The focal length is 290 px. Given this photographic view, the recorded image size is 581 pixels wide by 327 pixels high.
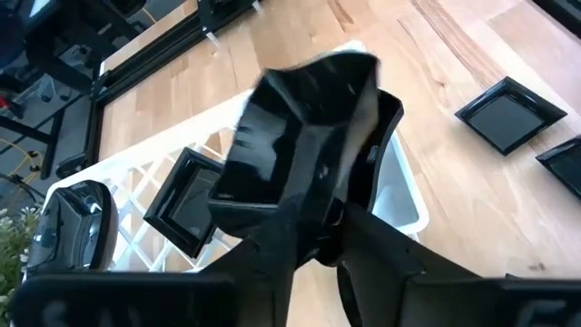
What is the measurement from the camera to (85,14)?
6.346 ft

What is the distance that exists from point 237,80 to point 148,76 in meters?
0.264

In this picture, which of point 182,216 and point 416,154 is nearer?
point 182,216

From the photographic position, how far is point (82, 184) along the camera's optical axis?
0.255 meters

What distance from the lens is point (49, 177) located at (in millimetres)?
2589

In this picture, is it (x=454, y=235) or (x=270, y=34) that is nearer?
(x=454, y=235)

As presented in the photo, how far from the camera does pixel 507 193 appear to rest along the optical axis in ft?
0.873

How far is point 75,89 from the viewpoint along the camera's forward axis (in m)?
2.371

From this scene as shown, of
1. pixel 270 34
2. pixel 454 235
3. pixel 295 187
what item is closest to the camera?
pixel 295 187

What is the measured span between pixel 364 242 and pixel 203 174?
168mm

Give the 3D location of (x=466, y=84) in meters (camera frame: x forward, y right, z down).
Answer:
(0.320, 0.190, -0.090)

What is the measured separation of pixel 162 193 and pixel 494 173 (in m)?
0.296

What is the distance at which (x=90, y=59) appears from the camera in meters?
2.798

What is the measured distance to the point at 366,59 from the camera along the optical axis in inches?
4.24

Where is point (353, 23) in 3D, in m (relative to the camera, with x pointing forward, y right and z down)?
(0.428, 0.088, -0.210)

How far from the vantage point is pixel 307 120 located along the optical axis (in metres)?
0.109

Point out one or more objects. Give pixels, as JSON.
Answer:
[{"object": "black dish", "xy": [304, 127]}]

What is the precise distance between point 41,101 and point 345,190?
4.399 meters
